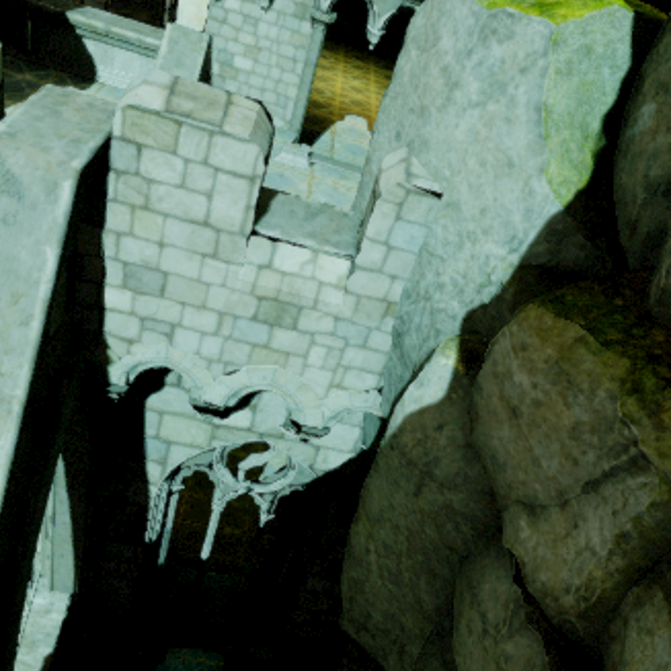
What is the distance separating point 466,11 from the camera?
557cm

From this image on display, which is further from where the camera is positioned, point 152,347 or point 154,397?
point 154,397

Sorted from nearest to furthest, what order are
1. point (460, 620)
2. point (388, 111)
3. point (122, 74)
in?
point (460, 620) < point (388, 111) < point (122, 74)

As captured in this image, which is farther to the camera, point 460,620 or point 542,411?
point 460,620

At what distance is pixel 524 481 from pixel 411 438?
1.22m

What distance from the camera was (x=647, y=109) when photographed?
16.9 ft

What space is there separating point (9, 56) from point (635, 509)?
11853 millimetres

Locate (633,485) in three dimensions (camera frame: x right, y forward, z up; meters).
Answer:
(2.08, 4.50, -1.05)

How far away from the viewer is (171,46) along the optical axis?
440 inches

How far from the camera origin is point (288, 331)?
7177 millimetres

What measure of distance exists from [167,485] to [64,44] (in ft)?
25.2

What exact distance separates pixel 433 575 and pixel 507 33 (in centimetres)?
524

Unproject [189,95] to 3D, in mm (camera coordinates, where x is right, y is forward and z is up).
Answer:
(-1298, 5974, 2148)

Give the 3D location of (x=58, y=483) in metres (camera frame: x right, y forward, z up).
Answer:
(-4.14, 10.00, -2.23)

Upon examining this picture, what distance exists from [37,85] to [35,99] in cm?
491

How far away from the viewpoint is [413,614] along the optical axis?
7.44 m

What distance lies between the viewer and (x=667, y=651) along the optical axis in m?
3.98

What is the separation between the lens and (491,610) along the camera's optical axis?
5.35 meters

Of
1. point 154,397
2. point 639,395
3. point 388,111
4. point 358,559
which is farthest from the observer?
point 154,397

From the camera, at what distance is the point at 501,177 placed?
5.62 m

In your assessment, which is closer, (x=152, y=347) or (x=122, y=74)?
(x=152, y=347)

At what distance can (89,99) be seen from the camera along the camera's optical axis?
695 cm

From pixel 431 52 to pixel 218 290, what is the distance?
311 centimetres
